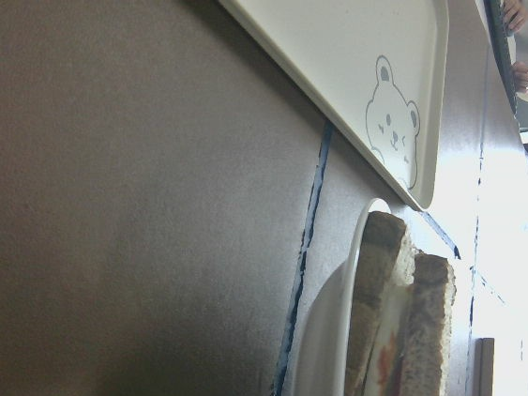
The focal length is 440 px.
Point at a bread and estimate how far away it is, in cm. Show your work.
Position in the image: (428, 356)
Opposite edges: (404, 351), (448, 354)
Size in pixels = √((448 − 404)² + (354 − 351)²) = 44 px
Physical size ≈ 1.7 cm
Depth = focal length × physical size ÷ size in pixels = 440 × 1.7 ÷ 44 = 17.0 cm
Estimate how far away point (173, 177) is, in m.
0.190
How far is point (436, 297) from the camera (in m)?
0.184
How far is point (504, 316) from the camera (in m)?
0.733
